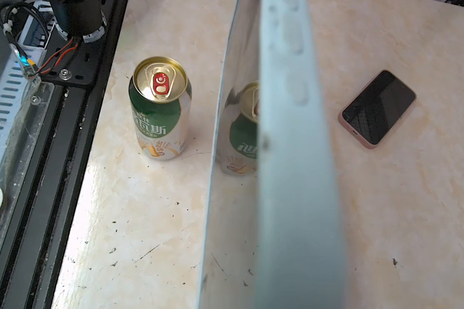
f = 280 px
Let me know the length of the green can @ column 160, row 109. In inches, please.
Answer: approx. 4.5 in
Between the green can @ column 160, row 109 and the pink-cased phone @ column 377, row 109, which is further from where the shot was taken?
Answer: the pink-cased phone
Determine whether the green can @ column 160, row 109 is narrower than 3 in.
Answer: yes
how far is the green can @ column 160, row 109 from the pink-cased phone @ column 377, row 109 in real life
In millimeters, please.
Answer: approx. 362 mm
